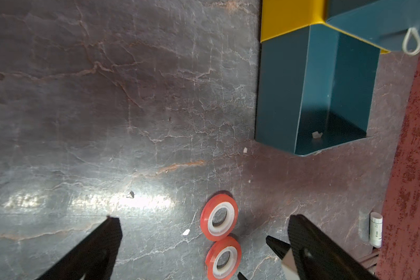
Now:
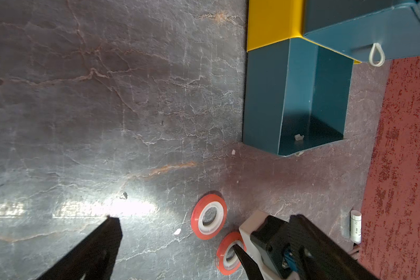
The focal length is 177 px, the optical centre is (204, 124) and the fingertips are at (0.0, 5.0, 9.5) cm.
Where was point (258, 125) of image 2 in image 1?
[273, 121]
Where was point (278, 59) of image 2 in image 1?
[296, 49]
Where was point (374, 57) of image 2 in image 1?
[409, 45]
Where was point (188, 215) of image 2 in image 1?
[198, 215]
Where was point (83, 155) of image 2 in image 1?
[88, 152]
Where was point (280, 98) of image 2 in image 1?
[298, 92]
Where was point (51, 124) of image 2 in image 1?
[54, 120]
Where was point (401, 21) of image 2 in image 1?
out of view
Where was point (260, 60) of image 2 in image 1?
[276, 51]
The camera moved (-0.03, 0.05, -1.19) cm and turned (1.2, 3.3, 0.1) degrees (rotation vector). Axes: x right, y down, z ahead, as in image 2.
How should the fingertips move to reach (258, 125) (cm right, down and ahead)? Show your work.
In image 1: (273, 121)
Lens distortion: small
Without the rotation = (273, 121) rotated by (-1.2, -3.3, -0.1) degrees = (261, 125)
Disparity in x = 261 - 258 = 3 px, too small to triangulate
Depth by eye ≈ 22.4 cm
Right of the camera = (x - centre x) * depth / focal length = (258 - 204) * 22.4 / 177 = 6.8 cm
Down from the camera = (y - centre y) * depth / focal length = (125 - 124) * 22.4 / 177 = 0.1 cm
From the fingertips = (right, down, depth) - fingertips = (6.8, 0.1, 22.4) - (0.0, 5.0, 9.5) = (6.8, -4.9, 12.9) cm
Between the fingers? no
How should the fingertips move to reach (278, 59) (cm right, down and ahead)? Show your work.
In image 1: (296, 49)
Lens distortion: small
Without the rotation = (296, 49) rotated by (-1.2, -3.3, -0.1) degrees = (283, 55)
Disparity in x = 283 - 278 = 5 px, too small to triangulate
Depth by eye ≈ 19.7 cm
Right of the camera ≈ 8.2 cm
Down from the camera ≈ -6.7 cm
From the fingertips = (right, down, depth) - fingertips = (8.2, -6.7, 19.7) - (0.0, 5.0, 9.5) = (8.2, -11.7, 10.2) cm
Between the fingers? no
